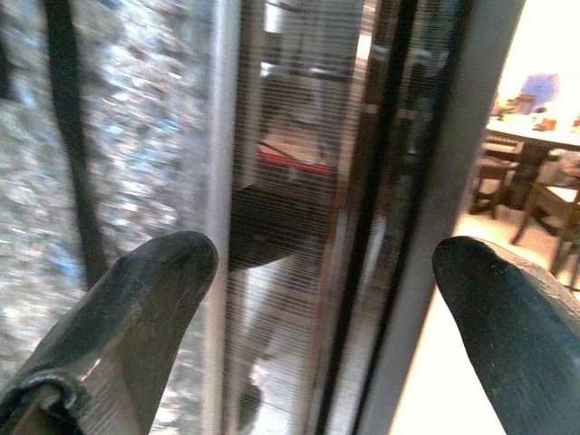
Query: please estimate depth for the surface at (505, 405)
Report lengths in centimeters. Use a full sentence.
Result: The range from the camera to the surface at (505, 405) is 6.9 cm.
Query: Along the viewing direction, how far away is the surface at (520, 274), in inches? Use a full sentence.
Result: The camera sees the surface at (520, 274) at a depth of 2.7 in.
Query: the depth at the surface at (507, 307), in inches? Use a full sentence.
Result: The z-distance from the camera to the surface at (507, 307) is 2.8 in.
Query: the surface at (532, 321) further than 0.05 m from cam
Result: yes
